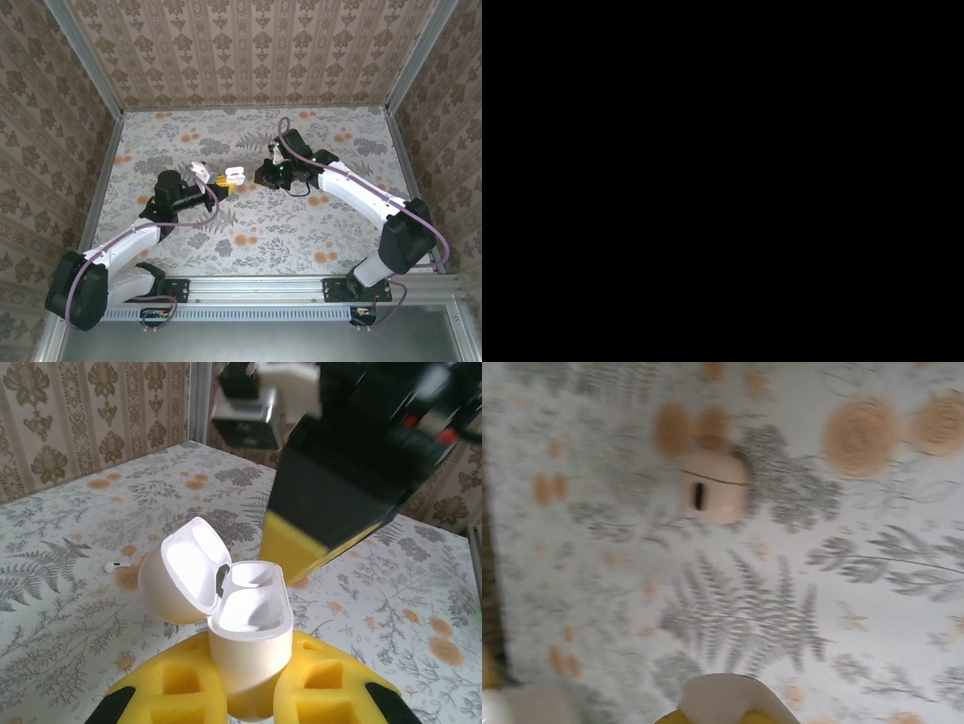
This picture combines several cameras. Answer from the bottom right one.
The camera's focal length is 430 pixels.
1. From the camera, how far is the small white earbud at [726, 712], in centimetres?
about 8.7 cm
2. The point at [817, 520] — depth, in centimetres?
about 26.0 cm
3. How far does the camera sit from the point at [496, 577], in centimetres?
about 65.6 cm
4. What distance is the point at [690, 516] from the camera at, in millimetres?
about 327 mm
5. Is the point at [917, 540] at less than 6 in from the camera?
no
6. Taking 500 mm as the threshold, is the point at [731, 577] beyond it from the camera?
no
